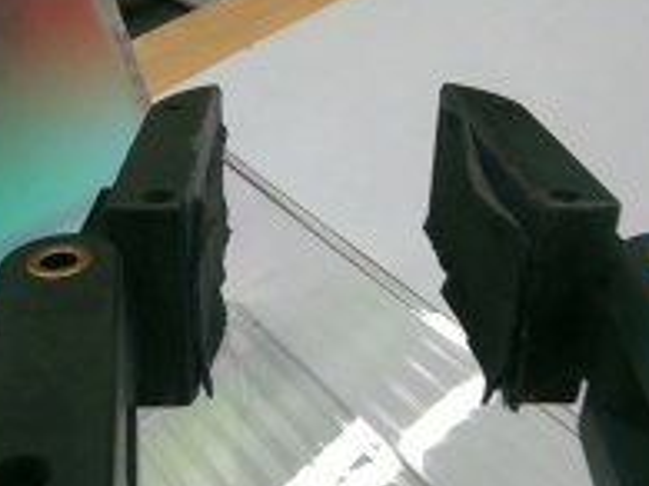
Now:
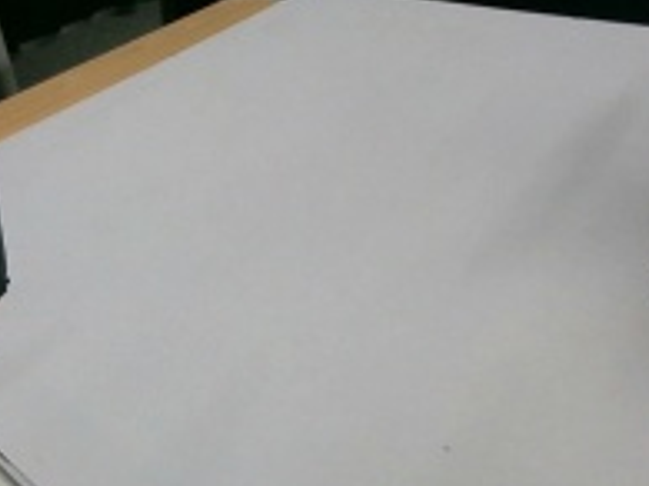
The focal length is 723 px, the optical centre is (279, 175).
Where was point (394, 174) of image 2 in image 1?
out of view
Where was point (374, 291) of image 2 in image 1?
out of view
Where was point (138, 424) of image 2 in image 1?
hidden
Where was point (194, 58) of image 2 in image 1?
out of view
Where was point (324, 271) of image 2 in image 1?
out of view
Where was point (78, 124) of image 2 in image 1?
[373, 11]
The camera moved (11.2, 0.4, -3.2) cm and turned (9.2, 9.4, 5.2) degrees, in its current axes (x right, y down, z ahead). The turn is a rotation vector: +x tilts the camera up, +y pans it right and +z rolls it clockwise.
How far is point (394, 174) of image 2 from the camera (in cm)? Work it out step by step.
Same point in image 1: out of view, so can't triangulate
Depth ≈ 39.8 cm
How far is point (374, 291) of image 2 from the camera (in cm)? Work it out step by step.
Same point in image 1: out of view, so can't triangulate
Depth ≈ 31.6 cm
